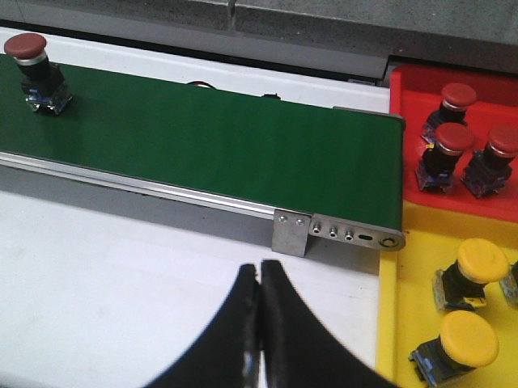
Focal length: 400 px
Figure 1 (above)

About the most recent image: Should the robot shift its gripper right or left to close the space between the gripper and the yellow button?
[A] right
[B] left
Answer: A
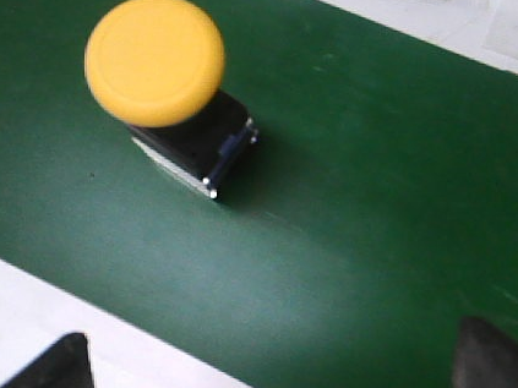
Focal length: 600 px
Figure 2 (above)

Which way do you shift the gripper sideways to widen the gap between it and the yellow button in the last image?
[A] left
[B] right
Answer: B
